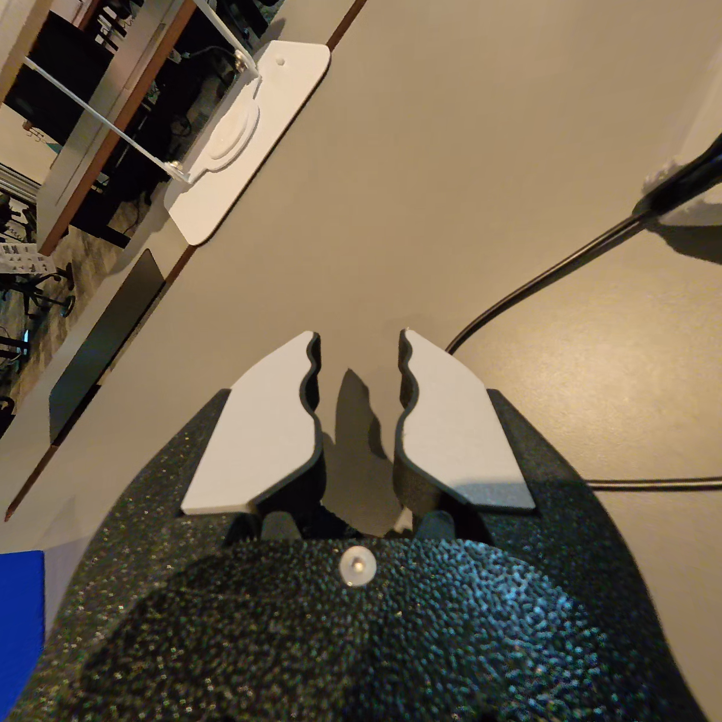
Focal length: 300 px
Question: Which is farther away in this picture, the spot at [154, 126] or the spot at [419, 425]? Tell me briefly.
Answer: The spot at [154, 126], I'd say.

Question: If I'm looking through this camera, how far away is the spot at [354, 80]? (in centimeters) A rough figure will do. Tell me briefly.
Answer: 25 cm or so.

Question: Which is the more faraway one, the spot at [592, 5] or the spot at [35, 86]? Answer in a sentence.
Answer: I think the spot at [35, 86].

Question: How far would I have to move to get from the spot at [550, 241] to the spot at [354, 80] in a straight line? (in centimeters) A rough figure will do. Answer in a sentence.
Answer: It comes to 23 cm.

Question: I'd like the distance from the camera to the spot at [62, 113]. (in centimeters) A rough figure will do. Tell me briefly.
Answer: Maybe 187 cm.

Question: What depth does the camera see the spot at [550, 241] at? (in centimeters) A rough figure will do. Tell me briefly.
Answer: 14 cm.

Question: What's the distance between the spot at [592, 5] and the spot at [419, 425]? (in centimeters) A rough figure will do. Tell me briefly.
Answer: About 24 cm apart.

